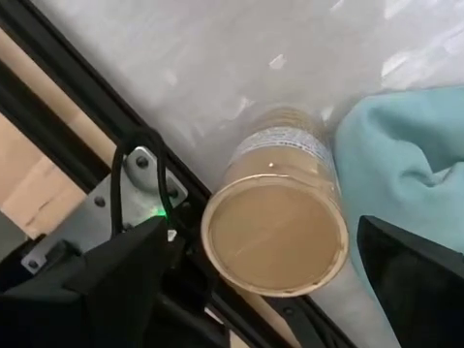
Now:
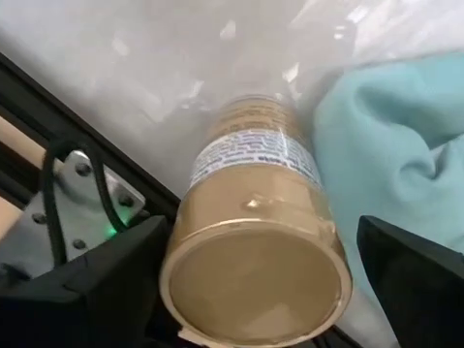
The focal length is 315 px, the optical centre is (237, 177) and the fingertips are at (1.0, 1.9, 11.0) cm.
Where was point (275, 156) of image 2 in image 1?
[293, 142]
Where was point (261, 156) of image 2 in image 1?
[281, 142]
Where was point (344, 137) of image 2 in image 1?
[357, 145]
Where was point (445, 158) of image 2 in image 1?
[449, 175]
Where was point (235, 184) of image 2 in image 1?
[260, 157]
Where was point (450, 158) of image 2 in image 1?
[453, 175]
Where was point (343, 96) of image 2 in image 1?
[359, 113]
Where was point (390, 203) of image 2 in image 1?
[393, 207]
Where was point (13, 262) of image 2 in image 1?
[71, 239]
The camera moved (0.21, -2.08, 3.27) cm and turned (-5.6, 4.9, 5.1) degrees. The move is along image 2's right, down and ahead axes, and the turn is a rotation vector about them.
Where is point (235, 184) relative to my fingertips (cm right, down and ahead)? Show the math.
Same point in image 1: (260, 157)
Lens distortion: small
Without the rotation = (260, 157) rotated by (5.6, -4.9, -5.1) degrees = (230, 125)
Parallax in y = 125 - 184 = -59 px
Pixels from centre = 125 - 177 = -52 px
Depth = (focal length * move down - pixels from centre * move ahead) / parallax = (315 * (-2.08) - (-52) * 3.27) / (-59) = (-655.2 - (-170.04)) / (-59) = -485.16 / (-59) = 8.2 cm
Right of the camera = (x - centre x) * depth / focal length = (235 - 237) * 8.2 / 315 = -0.1 cm
Down from the camera = (y - centre y) * depth / focal length = (184 - 177) * 8.2 / 315 = 0.2 cm
Offset = (right, down, depth) - fingertips = (-0.1, 0.2, 8.2) - (1.0, 1.9, 11.0) = (-1.1, -1.7, -2.8) cm
Would the fingertips close on that exact spot? no
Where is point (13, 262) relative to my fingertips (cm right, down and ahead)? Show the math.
Same point in image 1: (71, 239)
Lens distortion: small
Without the rotation = (71, 239) rotated by (5.6, -4.9, -5.1) degrees = (43, 226)
Parallax in y = 226 - 262 = -36 px
Pixels from centre = 226 - 177 = 49 px
Depth = (focal length * move down - pixels from centre * move ahead) / parallax = (315 * (-2.08) - 49 * 3.27) / (-36) = (-655.2 - 160.23) / (-36) = -815.43 / (-36) = 22.7 cm
Right of the camera ~ -16.4 cm
Down from the camera ~ 6.2 cm
Offset = (right, down, depth) - fingertips = (-16.4, 6.2, 22.7) - (1.0, 1.9, 11.0) = (-17.4, 4.3, 11.7) cm
Would the fingertips close on that exact spot? no
